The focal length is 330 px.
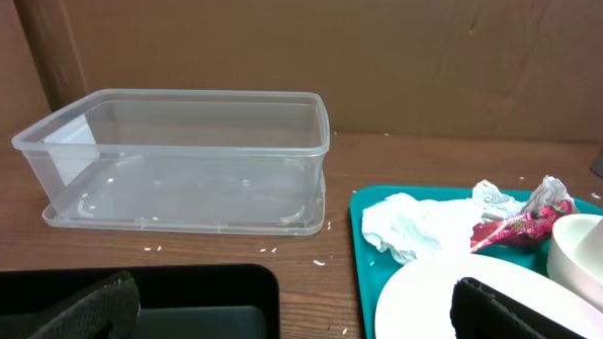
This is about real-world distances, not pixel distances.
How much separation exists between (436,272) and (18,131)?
2.447 feet

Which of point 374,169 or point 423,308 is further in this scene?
point 374,169

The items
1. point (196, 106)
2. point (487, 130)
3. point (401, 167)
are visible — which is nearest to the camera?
point (196, 106)

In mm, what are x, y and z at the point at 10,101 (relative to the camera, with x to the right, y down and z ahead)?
(-530, -124, 586)

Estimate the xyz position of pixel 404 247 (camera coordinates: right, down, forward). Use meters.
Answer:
(0.100, 0.076, 0.319)

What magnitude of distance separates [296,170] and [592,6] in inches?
21.08

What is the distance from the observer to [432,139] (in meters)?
0.605

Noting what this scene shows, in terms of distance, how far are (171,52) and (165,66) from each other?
0.030 meters

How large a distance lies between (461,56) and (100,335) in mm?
609

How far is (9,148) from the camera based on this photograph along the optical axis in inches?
21.43

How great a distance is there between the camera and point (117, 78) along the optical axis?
608 mm

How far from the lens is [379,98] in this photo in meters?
0.593

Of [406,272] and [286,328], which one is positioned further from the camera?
[406,272]

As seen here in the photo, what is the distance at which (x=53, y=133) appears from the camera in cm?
35.2

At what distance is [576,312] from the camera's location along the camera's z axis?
0.265 m

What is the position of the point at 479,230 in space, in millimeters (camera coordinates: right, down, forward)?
(179, 61, 332)

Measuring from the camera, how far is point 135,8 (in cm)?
54.5

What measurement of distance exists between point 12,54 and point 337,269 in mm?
679

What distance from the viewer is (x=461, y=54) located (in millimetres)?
545

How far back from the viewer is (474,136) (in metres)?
0.617

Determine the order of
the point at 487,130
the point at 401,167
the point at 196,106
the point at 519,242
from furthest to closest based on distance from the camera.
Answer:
the point at 487,130 > the point at 401,167 > the point at 196,106 > the point at 519,242

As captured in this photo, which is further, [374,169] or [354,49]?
[354,49]

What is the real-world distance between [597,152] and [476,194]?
0.339 meters
